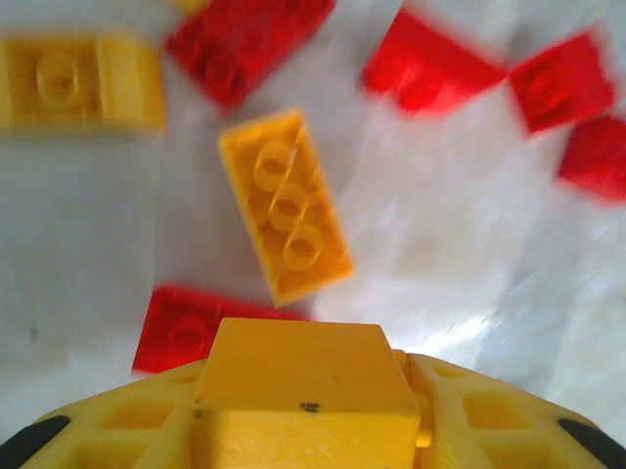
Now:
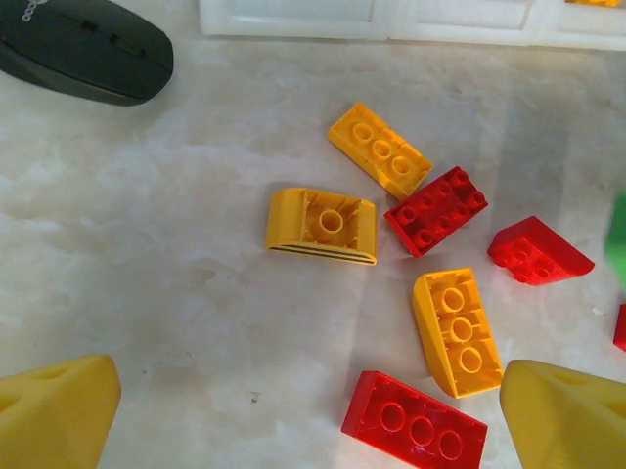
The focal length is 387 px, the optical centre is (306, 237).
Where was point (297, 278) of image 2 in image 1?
[62, 172]
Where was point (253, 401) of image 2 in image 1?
[34, 332]
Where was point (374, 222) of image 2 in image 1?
[137, 64]
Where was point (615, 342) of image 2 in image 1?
[557, 179]
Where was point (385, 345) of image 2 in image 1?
[202, 240]
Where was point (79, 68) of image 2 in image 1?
out of view
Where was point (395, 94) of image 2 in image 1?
out of view
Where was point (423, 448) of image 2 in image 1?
hidden
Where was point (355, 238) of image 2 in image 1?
[100, 102]
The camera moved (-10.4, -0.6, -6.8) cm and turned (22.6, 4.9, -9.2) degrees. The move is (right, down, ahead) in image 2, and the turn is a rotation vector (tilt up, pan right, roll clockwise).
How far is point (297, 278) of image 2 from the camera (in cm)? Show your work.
In image 1: (62, 172)
Lens distortion: small
Without the rotation = (62, 172) rotated by (-22.6, -4.9, 9.2) degrees = (17, 283)
Disparity in x = 17 − 297 = -280 px
Pixels from centre = 17 − 306 = -289 px
Depth = (focal length × move right − pixels from centre × move ahead) / disparity = (387 × (-10.4) − (-289) × (-6.8)) / (-280) = (-4024.8 − 1965.2) / (-280) = -5990 / (-280) = 21.4 cm
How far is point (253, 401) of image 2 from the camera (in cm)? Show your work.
In image 1: (34, 332)
Lens distortion: small
Without the rotation = (34, 332) rotated by (-22.6, -4.9, 9.2) degrees = (-106, 472)
Disparity in x = -106 − 253 = -359 px
Pixels from centre = -106 − 306 = -412 px
Depth = (focal length × move right − pixels from centre × move ahead) / disparity = (387 × (-10.4) − (-412) × (-6.8)) / (-359) = (-4024.8 − 2801.6) / (-359) = -6826.4 / (-359) = 19.0 cm
